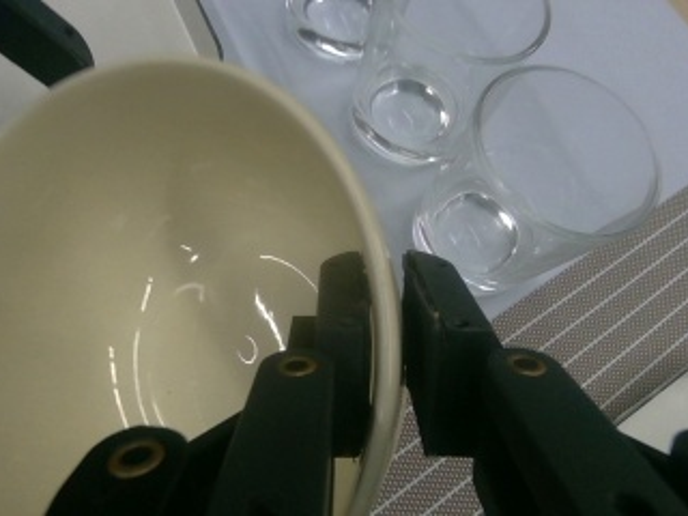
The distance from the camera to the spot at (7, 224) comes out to 10.6 cm.
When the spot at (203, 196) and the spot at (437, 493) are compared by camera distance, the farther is the spot at (437, 493).
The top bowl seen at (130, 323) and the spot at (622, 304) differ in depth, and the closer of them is the top bowl seen at (130, 323).
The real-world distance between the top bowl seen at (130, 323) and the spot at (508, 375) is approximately 11.7 cm.
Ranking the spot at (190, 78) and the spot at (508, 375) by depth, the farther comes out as the spot at (190, 78).
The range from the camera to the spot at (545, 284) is 24.3 cm.
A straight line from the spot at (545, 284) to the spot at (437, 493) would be 11.7 cm long.
